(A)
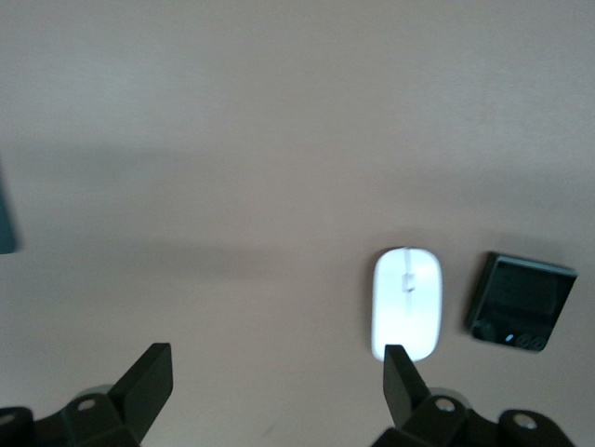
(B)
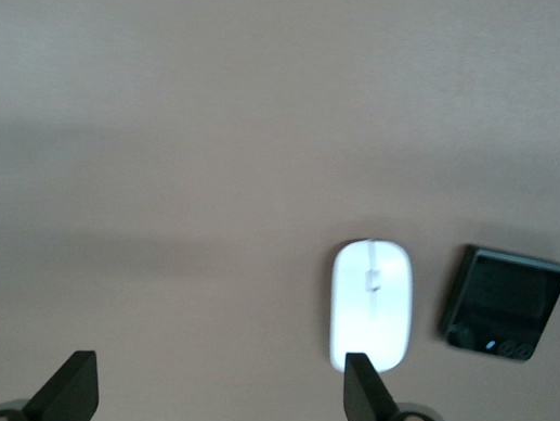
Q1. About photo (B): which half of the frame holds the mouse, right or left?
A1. right

